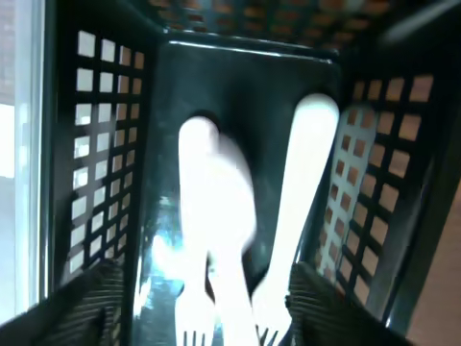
Operator: Is the black container at pixel (x=226, y=58) within 59 millimetres of the gripper's fingertips in a straight line? Write 1 for yes and 0 for no.
Robot: 0
Operator: Considering the location of the fork at pixel (x=315, y=118), what displacement along the camera's left/right, up/down and forward/back would the black container at pixel (x=226, y=58) need to reach it? In millimetres, please.
Robot: right by 42 millimetres / down by 34 millimetres / back by 14 millimetres
